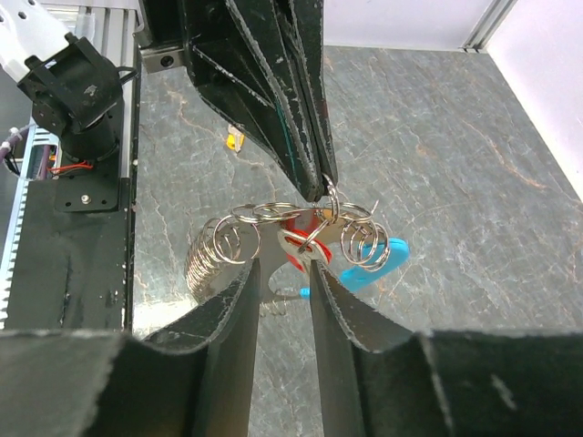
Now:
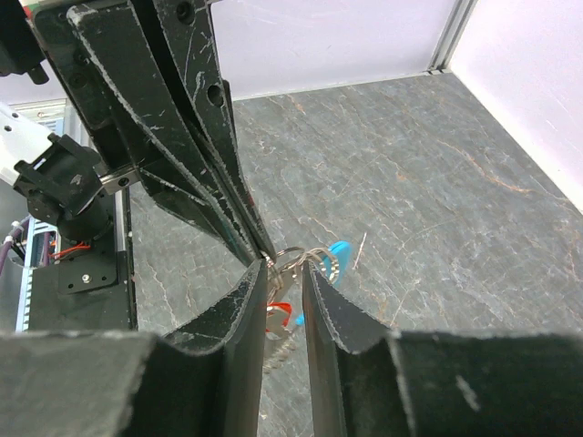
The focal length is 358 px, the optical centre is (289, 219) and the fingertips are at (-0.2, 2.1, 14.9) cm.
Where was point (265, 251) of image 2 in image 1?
[328, 175]
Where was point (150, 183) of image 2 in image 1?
[199, 69]
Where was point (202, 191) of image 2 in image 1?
[273, 85]
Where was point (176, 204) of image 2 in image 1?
[225, 102]
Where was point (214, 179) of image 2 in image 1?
[290, 73]
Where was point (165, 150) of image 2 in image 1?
[240, 19]
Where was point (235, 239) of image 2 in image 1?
[297, 154]
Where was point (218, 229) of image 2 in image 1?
[271, 141]
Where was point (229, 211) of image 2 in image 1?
[299, 118]
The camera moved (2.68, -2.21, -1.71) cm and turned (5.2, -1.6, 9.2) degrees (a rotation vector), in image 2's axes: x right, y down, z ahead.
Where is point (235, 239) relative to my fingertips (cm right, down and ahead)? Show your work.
Match in image 1: (297, 154)
Lens distortion: small
Corrected for the turn = (297, 154) rotated by (-5.2, 1.6, -9.2) degrees = (299, 186)
Shift in x = 299 - 235 = 64 px
Pixels from centre = 299 - 289 = 10 px
Depth = (focal length · move right - pixels from centre · move ahead) / shift = (358 · 2.68 - 10 · (-1.71)) / 64 = (959.44 - (-17.1)) / 64 = 976.54 / 64 = 15.3 cm
Right of the camera = (x - centre x) · depth / focal length = (235 - 289) · 15.3 / 358 = -2.3 cm
Down from the camera = (y - centre y) · depth / focal length = (239 - 219) · 15.3 / 358 = 0.9 cm
Offset = (right, down, depth) - fingertips = (-2.3, 0.9, 15.3) - (-0.2, 2.1, 14.9) = (-2.1, -1.2, 0.4) cm
Would the fingertips close on that exact spot? maybe
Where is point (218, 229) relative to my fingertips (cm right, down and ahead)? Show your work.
Match in image 1: (271, 141)
Lens distortion: small
Corrected for the turn = (271, 141) rotated by (-5.2, 1.6, -9.2) degrees = (272, 177)
Shift in x = 272 - 218 = 54 px
Pixels from centre = 272 - 289 = -17 px
Depth = (focal length · move right - pixels from centre · move ahead) / shift = (358 · 2.68 - (-17) · (-1.71)) / 54 = (959.44 - 29.07) / 54 = 930.37 / 54 = 17.2 cm
Right of the camera = (x - centre x) · depth / focal length = (218 - 289) · 17.2 / 358 = -3.4 cm
Down from the camera = (y - centre y) · depth / focal length = (229 - 219) · 17.2 / 358 = 0.5 cm
Offset = (right, down, depth) - fingertips = (-3.4, 0.5, 17.2) - (-0.2, 2.1, 14.9) = (-3.2, -1.6, 2.3) cm
Would the fingertips close on that exact spot? no
